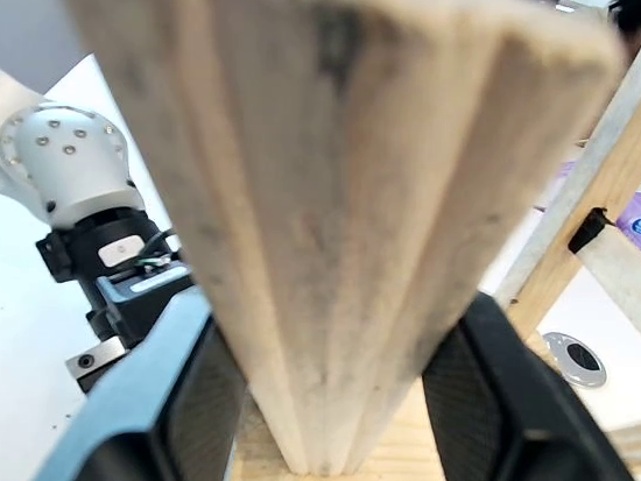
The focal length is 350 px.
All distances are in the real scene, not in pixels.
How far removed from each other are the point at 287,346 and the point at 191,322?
1.8 centimetres

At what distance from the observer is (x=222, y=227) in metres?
0.055

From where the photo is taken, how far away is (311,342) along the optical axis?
6.4cm

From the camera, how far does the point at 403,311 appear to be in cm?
6.1

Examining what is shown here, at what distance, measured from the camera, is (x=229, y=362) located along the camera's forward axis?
0.069 m

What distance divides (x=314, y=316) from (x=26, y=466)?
0.693ft

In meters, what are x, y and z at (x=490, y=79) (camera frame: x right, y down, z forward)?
(0.019, -0.018, 0.042)

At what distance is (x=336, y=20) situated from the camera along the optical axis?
0.124 ft

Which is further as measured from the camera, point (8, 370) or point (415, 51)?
point (8, 370)

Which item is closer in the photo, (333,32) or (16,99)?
(333,32)

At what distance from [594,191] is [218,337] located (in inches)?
7.40

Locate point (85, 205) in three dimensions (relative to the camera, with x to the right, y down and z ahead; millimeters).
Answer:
(-127, -18, 195)

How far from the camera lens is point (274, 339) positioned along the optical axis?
65 mm

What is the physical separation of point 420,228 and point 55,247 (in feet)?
0.696

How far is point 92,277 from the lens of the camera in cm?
18.8

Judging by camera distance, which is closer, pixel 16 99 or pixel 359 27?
pixel 359 27

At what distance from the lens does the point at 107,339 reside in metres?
0.174

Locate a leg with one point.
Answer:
(318, 268)
